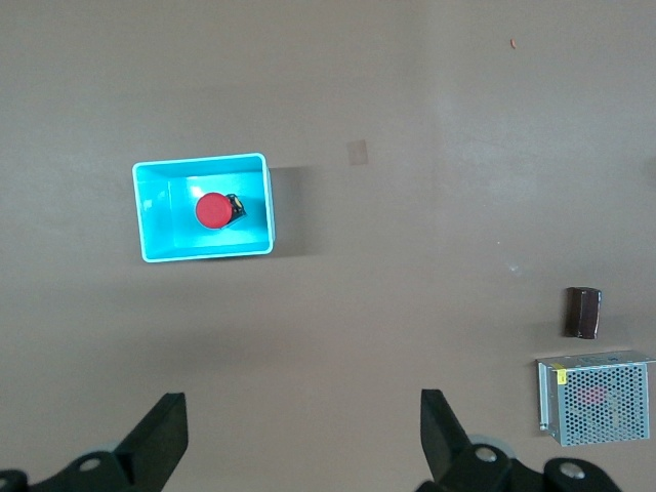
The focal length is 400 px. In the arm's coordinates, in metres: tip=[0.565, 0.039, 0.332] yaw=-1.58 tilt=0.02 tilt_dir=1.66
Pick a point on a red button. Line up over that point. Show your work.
Red button: at (212, 207)
Going straight down, the gripper lands at: (327, 274)
Offset right in the picture ~ -0.119 m
Offset up in the picture ~ 0.086 m
Picture right, in the arm's axes = (cos(yaw), sin(yaw)) = (cos(-1.58), sin(-1.58)) = (-0.009, -1.000)
Picture up, in the arm's axes = (-sin(yaw), cos(yaw)) = (1.000, -0.009)
Move = offset right * picture right + offset up * picture up = -0.119 * (-0.009, -1.000) + 0.086 * (1.000, -0.009) = (0.087, 0.118) m
Target = tip + move = (0.565, 0.039) + (0.087, 0.118) = (0.652, 0.157) m
Length of the move = sqrt(0.087**2 + 0.118**2) = 0.147 m
Lined up already (within 0.02 m)? 0.147 >= 0.02, so no
